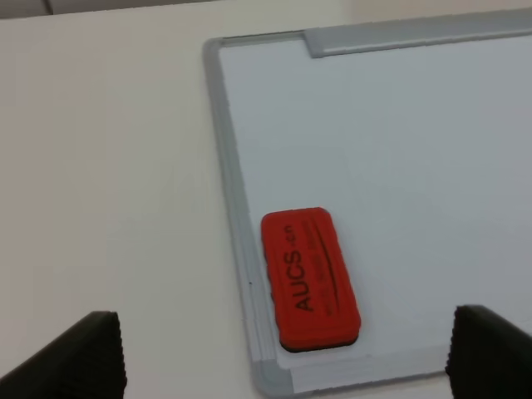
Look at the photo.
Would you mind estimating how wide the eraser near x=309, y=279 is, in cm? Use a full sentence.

The span of the eraser near x=309, y=279 from edge to edge is 5.8 centimeters.

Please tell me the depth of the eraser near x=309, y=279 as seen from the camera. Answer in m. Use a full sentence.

The eraser near x=309, y=279 lies at roughly 0.374 meters from the camera.

